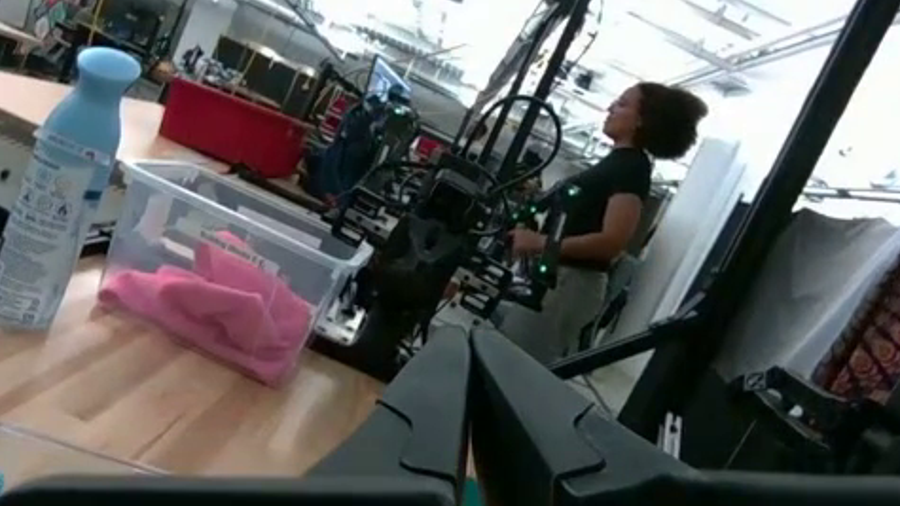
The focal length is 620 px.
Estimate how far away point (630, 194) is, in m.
2.071
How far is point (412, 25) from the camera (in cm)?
534.3
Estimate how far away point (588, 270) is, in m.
2.054
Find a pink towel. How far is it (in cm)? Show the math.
Location: (226, 306)
Edge pixels: (191, 342), (235, 253)
Size in pixels = sqrt((235 - 191)**2 + (342 - 253)**2) = 99 px
Actual size ~ 10.5 cm
Depth = focal length * actual size / size in pixels = 620 * 10.5 / 99 = 65.8 cm
